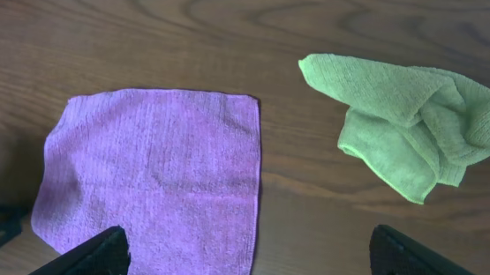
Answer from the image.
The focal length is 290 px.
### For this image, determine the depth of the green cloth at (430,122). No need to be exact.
34 centimeters

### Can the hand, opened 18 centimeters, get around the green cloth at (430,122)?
yes

